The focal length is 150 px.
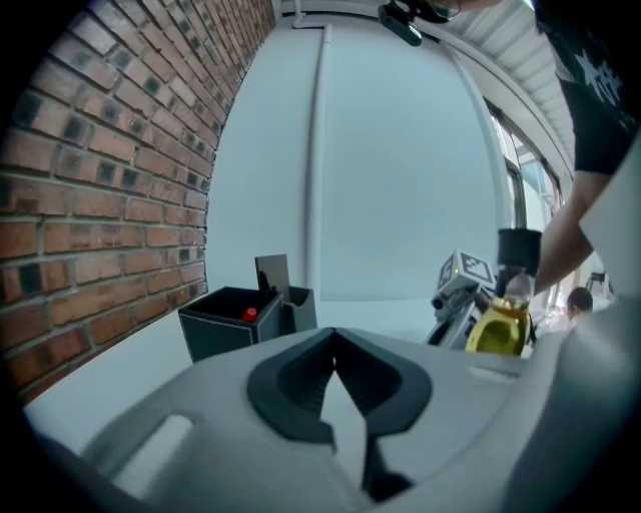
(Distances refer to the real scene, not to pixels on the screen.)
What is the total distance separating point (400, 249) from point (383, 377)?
1.576 feet

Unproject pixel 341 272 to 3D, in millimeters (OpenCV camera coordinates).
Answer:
(52, 60, 476)

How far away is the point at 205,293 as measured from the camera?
1.516ft

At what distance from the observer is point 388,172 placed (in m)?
0.46

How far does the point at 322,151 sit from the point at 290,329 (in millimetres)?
498

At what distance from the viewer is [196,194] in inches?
15.39

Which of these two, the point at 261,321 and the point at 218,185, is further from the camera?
the point at 218,185

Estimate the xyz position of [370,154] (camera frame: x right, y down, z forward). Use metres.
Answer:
(0.154, -0.335, 0.450)

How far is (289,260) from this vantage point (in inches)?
18.26

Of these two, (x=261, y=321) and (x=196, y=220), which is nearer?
(x=261, y=321)

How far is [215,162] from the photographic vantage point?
17.31 inches

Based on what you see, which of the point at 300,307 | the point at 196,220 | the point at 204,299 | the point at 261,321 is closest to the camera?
the point at 261,321

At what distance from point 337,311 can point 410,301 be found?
266 mm

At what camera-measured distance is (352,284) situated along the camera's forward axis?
0.48m

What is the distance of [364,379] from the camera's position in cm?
6.7

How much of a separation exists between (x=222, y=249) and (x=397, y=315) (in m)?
0.59

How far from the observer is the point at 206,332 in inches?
4.16

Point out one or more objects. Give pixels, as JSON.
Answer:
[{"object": "bottle", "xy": [499, 322]}]
